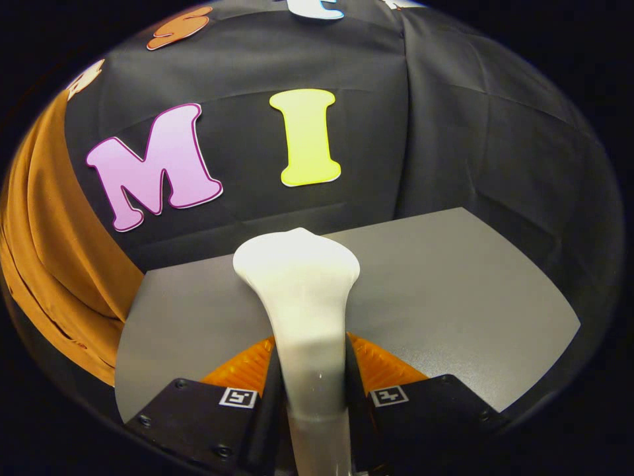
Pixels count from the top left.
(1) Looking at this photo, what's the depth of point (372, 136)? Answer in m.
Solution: Around 0.621 m
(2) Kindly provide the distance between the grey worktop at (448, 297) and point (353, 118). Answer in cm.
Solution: Around 61.9 cm
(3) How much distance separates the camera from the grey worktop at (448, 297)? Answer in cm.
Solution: Around 17.2 cm
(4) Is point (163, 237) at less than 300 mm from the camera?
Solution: Nope
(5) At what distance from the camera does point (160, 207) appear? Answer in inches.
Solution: Around 18.0 in
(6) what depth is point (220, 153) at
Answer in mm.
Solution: Around 471 mm
